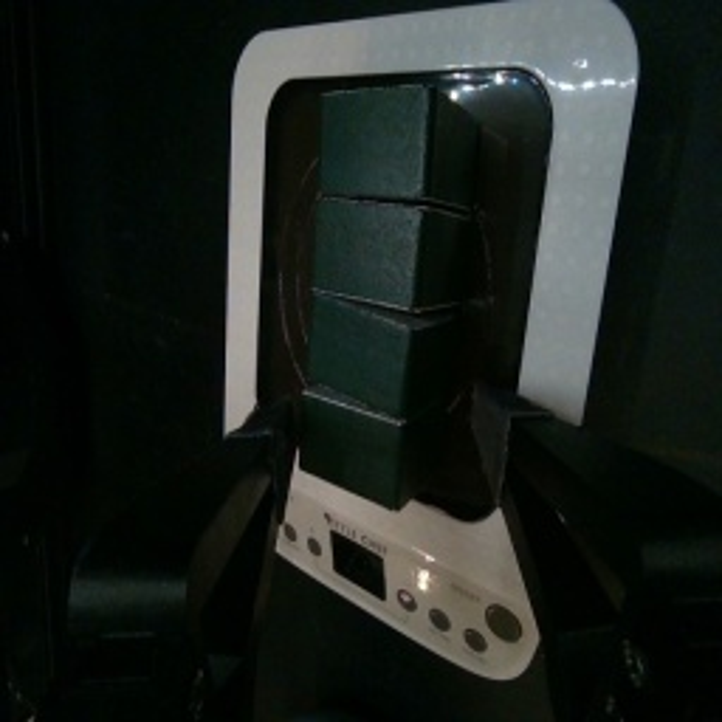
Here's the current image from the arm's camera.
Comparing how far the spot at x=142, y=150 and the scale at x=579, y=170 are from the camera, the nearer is the scale at x=579, y=170.
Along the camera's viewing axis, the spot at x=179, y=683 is 0.07 m out.
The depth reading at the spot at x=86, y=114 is 0.29 m.
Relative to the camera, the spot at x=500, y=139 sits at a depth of 0.14 m.
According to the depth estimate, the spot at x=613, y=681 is 0.08 m from the camera.
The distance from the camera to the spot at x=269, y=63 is 0.18 m.
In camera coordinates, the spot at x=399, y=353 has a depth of 0.13 m.
